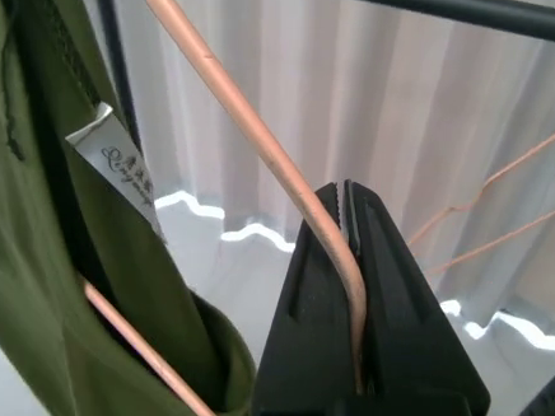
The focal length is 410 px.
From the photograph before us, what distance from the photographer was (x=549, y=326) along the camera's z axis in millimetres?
1281

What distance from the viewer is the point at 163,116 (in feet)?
5.215

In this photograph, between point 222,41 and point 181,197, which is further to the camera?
point 181,197

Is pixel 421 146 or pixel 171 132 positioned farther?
pixel 171 132

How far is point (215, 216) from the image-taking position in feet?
5.775

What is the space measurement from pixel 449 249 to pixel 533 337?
1.471 ft

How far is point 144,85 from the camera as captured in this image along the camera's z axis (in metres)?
1.517

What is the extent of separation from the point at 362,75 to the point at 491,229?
0.593 meters

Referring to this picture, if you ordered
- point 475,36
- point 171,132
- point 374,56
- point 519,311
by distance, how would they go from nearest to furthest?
point 475,36 → point 374,56 → point 519,311 → point 171,132

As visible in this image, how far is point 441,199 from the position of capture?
3.983 feet

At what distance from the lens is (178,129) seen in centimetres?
160.4

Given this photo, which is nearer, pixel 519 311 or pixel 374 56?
pixel 374 56

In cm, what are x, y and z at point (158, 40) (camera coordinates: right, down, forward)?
(-38.7, -55.3, 137.0)

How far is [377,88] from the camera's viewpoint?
114.1 centimetres

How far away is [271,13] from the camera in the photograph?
3.806 feet

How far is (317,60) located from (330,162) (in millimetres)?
329

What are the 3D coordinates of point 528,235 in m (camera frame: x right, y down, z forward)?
(0.714, 0.080, 1.103)

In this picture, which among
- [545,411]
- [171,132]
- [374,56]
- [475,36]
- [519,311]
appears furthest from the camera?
[171,132]

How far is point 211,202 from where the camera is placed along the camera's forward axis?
5.679 ft

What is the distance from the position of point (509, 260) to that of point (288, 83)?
863 millimetres

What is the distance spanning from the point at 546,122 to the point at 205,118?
106.1 cm

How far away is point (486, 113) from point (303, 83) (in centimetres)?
53.1

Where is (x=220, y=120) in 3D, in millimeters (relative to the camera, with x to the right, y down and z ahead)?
(-190, -303, 1426)
